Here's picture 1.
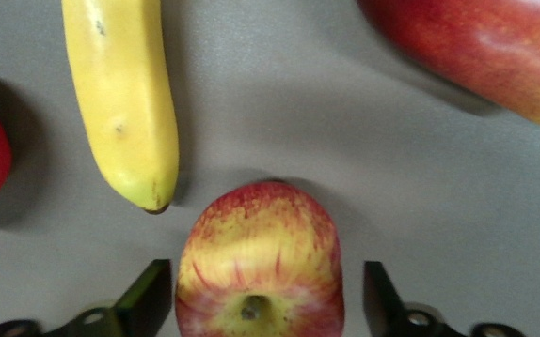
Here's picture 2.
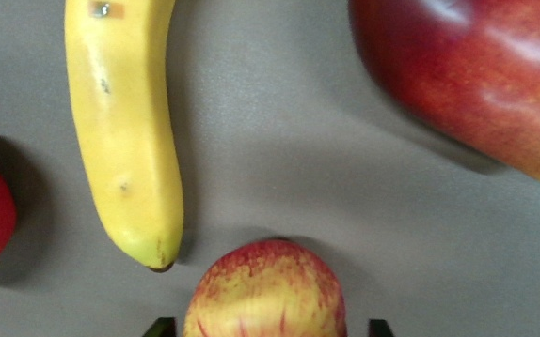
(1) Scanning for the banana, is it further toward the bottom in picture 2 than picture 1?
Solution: Yes.
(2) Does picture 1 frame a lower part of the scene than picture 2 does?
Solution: Yes.
